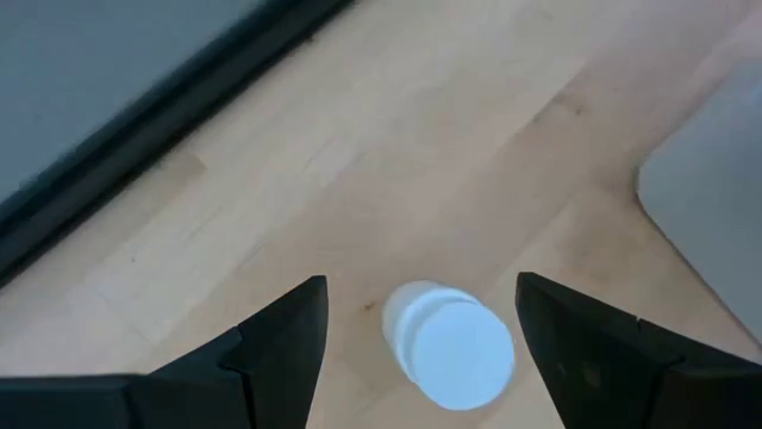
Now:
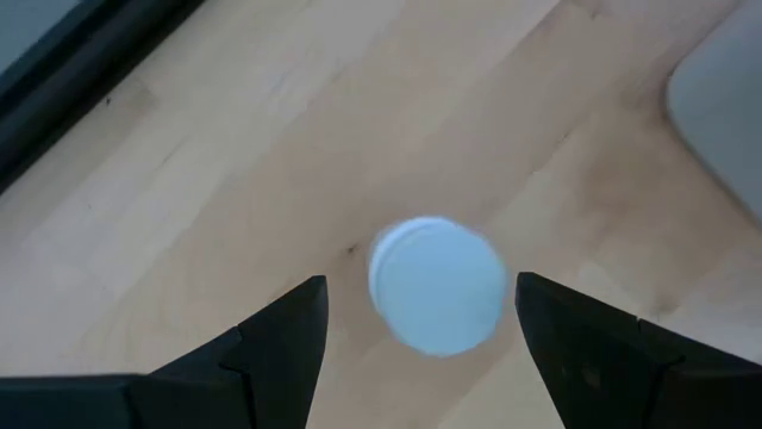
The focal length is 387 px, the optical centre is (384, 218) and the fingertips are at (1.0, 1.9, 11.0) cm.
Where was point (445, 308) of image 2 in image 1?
[465, 369]
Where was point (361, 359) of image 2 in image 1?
[375, 406]
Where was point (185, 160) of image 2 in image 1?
[223, 222]
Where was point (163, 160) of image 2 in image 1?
[204, 221]
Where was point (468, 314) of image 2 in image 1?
[483, 374]
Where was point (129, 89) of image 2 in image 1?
[178, 157]
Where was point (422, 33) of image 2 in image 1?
[435, 122]
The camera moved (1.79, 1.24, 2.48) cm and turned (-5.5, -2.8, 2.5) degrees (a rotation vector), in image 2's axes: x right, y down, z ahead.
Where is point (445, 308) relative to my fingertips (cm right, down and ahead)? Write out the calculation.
In image 1: (465, 369)
Lens distortion: small
With the camera's turn undone = (465, 369) rotated by (5.5, 2.8, -2.5) degrees = (488, 325)
Parallax in x = 488 - 445 = 43 px
Pixels from centre = 488 - 384 = 104 px
Depth = (focal length × move right - pixels from centre × move ahead) / parallax = (387 × 1.79 - 104 × 2.48) / 43 = (692.73 - 257.92) / 43 = 434.81 / 43 = 10.1 cm
Right of the camera = (x - centre x) × depth / focal length = (445 - 384) × 10.1 / 387 = 1.6 cm
Down from the camera = (y - centre y) × depth / focal length = (308 - 218) × 10.1 / 387 = 2.3 cm
From the fingertips = (right, down, depth) - fingertips = (1.6, 2.3, 10.1) - (1.0, 1.9, 11.0) = (0.6, 0.4, -0.9) cm
Between the fingers? yes
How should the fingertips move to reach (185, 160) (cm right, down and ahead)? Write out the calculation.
In image 1: (223, 222)
Lens distortion: small
With the camera's turn undone = (223, 222) rotated by (5.5, 2.8, -2.5) degrees = (244, 192)
Parallax in x = 244 - 185 = 59 px
Pixels from centre = 244 - 384 = -140 px
Depth = (focal length × move right - pixels from centre × move ahead) / parallax = (387 × 1.79 - (-140) × 2.48) / 59 = (692.73 - (-347.2)) / 59 = 1039.93 / 59 = 17.6 cm
Right of the camera = (x - centre x) × depth / focal length = (185 - 384) × 17.6 / 387 = -9.1 cm
Down from the camera = (y - centre y) × depth / focal length = (160 - 218) × 17.6 / 387 = -2.6 cm
From the fingertips = (right, down, depth) - fingertips = (-9.1, -2.6, 17.6) - (1.0, 1.9, 11.0) = (-10.1, -4.5, 6.6) cm
Between the fingers? no
